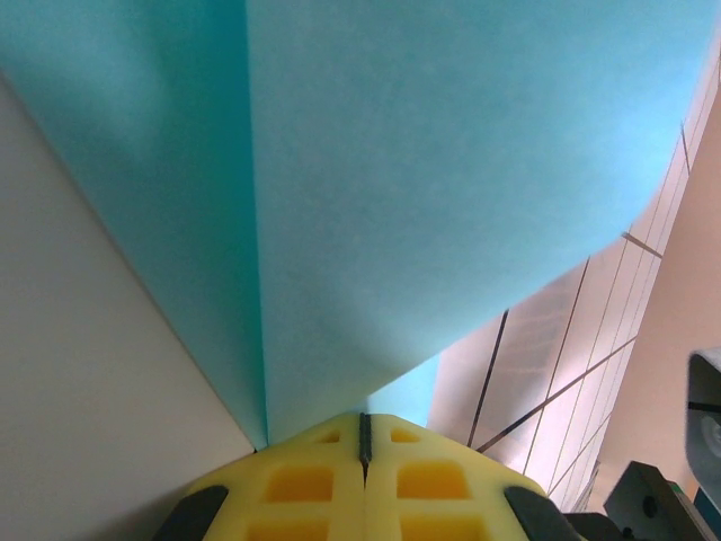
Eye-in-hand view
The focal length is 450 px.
foreground pick, the spot at [651, 416] vs the spot at [465, 366] = spot at [465, 366]
depth gap the spot at [668, 307] vs the spot at [225, 280] (centimetres) = 51.7
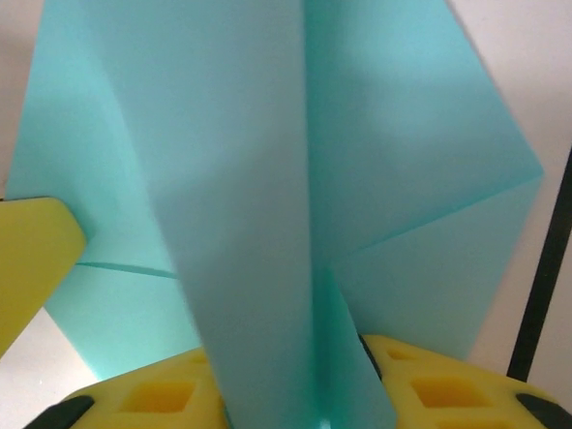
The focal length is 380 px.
foreground pick, the spot at [3, 57] vs the spot at [101, 331] = spot at [101, 331]
depth gap the spot at [68, 286] vs the spot at [563, 365] (centimetres) = 4.3
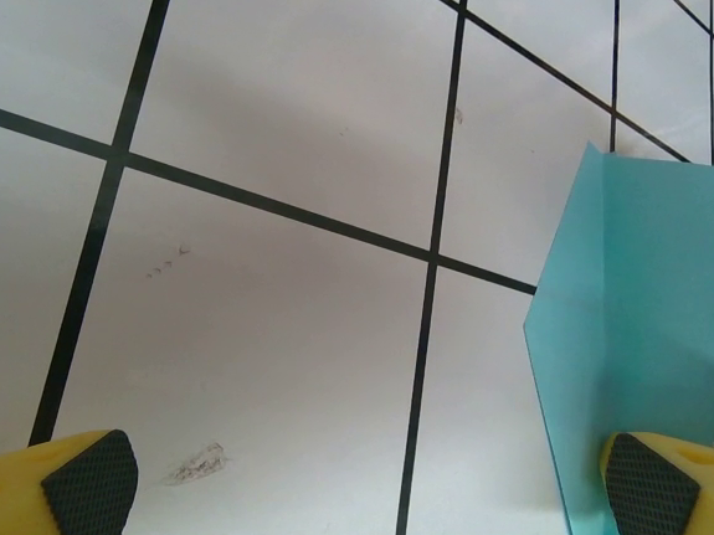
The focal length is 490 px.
foreground pick, the spot at [309, 109] vs the spot at [155, 341] = spot at [155, 341]
depth gap the spot at [355, 22] vs the spot at [185, 75] (centimetres) = 3.1
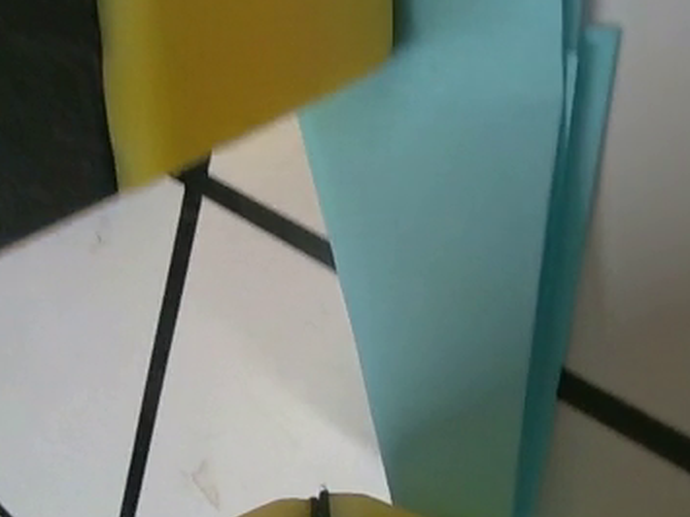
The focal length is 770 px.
foreground pick, the spot at [657, 442] vs the spot at [28, 201] = spot at [28, 201]
